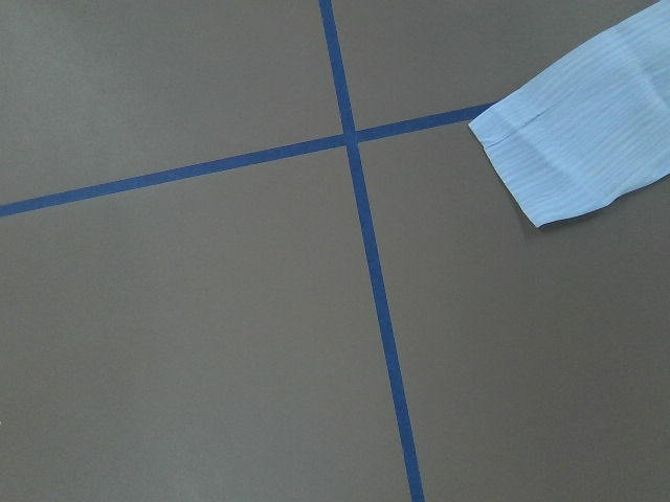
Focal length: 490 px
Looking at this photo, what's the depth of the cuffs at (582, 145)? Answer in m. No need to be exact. 0.38
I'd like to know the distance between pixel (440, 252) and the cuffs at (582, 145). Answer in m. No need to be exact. 0.14
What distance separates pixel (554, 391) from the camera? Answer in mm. 371
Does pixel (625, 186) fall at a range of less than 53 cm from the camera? yep
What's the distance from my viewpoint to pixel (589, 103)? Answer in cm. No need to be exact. 38
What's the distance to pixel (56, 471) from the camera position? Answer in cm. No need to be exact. 41
